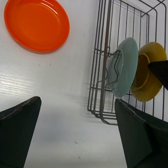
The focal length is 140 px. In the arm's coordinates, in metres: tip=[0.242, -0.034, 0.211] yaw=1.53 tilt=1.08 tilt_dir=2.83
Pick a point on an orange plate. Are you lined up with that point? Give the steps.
Orange plate: pixel (37, 24)
Where the gripper would land if it went straight down: (42, 101)
Error right in the image: about -0.025 m
Error up in the image: about 0.186 m
Image right, in the arm's axes = (cos(yaw), sin(yaw)) = (cos(1.53), sin(1.53)) = (0.041, 0.999)
Image up, in the arm's axes = (-sin(yaw), cos(yaw)) = (-0.999, 0.041)
Move = error right * image right + error up * image up = -0.025 * (0.041, 0.999) + 0.186 * (-0.999, 0.041) = (-0.187, -0.017) m
New position = tip + move = (0.242, -0.034) + (-0.187, -0.017) = (0.055, -0.051) m
Length of the move = sqrt((-0.187)^2 + (-0.017)^2) = 0.188 m
Lined up (within 0.02 m)? 0.188 >= 0.02, so no
